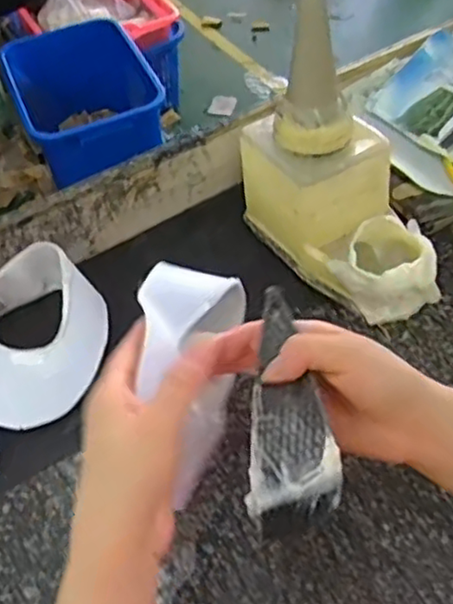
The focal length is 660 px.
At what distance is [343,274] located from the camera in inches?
23.35

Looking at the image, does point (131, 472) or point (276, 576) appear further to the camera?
point (276, 576)

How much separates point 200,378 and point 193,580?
20.9 centimetres

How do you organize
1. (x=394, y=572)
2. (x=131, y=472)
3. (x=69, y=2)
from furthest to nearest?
(x=69, y=2) → (x=394, y=572) → (x=131, y=472)

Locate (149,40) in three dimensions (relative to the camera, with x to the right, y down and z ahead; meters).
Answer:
(-0.209, -0.708, 1.735)

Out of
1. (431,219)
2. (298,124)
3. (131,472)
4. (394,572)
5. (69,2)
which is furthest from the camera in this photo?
(69,2)

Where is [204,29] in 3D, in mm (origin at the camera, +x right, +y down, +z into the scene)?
(-77, -945, 2231)

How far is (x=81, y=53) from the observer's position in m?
1.559

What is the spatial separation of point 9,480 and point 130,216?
288 mm

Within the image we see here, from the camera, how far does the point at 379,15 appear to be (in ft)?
8.367

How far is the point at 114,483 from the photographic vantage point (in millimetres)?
325

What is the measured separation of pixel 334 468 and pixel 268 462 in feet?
0.119

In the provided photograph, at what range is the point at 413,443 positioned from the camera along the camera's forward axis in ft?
1.248

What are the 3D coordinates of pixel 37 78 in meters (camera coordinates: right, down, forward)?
(-0.470, -0.559, 1.602)

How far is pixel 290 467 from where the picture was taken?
0.369 meters

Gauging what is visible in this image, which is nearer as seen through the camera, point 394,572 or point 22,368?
point 394,572

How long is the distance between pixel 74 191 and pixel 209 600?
378 mm

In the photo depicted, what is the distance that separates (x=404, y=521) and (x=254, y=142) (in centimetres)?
35.0

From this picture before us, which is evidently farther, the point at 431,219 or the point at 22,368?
the point at 431,219

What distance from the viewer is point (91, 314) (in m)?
0.617

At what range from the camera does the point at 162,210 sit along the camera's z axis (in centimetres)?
71.5

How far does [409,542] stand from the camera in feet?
1.609

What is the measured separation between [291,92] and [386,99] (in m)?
0.160
